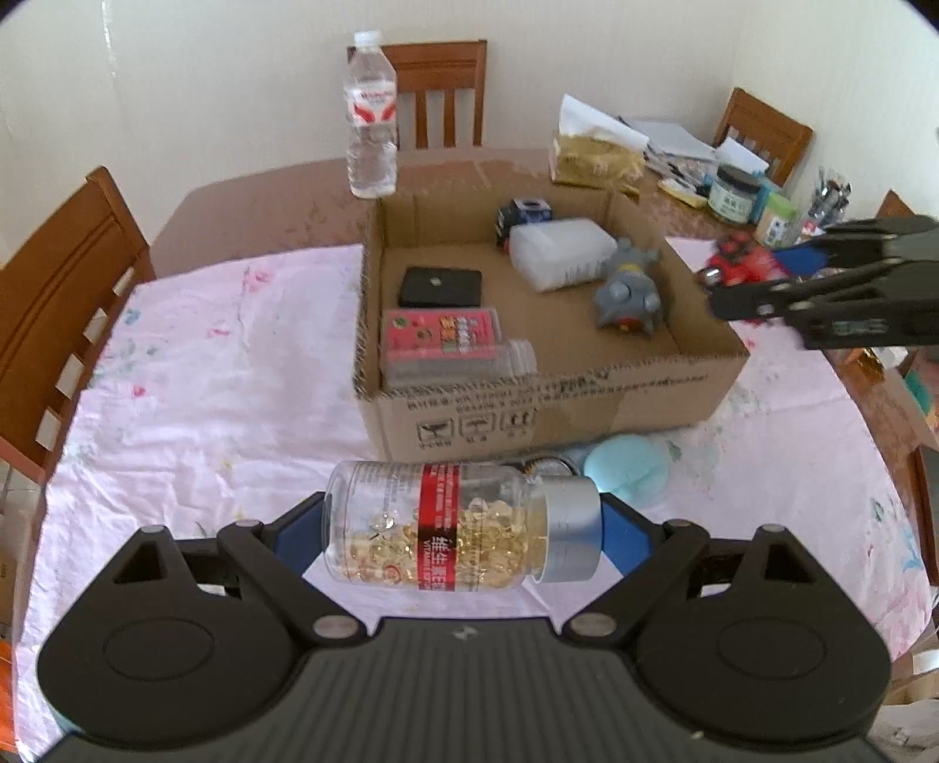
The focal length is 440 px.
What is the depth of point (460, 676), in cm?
4.9
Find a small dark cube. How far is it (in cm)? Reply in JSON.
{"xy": [524, 213], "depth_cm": 37.4}
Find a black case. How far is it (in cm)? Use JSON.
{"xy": [441, 286], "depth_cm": 35.5}
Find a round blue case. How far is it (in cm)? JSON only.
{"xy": [628, 470], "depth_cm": 25.4}
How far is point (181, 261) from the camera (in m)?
0.430
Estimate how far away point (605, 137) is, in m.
0.503
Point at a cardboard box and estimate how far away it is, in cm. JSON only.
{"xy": [529, 405], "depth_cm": 24.0}
